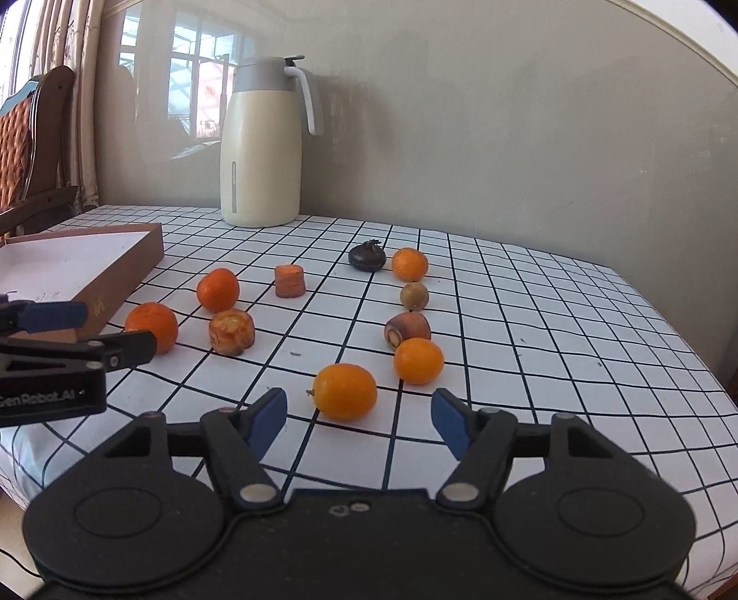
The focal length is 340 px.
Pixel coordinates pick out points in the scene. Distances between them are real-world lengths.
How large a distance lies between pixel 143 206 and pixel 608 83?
98.3cm

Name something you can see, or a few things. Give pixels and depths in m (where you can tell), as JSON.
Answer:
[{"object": "dark round fruit", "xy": [367, 256], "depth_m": 0.385}, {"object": "wooden chair", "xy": [32, 139]}, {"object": "small brown fruit", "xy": [414, 296], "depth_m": 0.310}, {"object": "small oval orange fruit", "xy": [345, 391], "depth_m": 0.185}]

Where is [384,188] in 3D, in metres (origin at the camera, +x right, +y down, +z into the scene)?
(0.043, -0.220, 0.583)

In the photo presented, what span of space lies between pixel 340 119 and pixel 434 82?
17.7cm

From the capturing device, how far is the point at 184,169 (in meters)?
0.630

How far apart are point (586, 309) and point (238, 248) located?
454mm

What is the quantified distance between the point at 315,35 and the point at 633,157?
62.7cm

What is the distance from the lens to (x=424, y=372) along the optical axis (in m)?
0.220

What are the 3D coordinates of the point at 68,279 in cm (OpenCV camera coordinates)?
(-36.5, -4.2, 31.5)

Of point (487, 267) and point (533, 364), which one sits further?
point (487, 267)

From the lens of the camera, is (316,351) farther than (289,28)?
No

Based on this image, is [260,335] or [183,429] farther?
[260,335]

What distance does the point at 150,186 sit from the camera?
26.11 inches

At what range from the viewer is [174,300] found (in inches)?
11.96

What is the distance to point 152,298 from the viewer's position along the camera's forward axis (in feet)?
0.997

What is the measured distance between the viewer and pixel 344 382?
0.187 meters

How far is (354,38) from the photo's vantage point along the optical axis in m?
0.460

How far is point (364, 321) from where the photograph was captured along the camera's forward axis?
0.300m
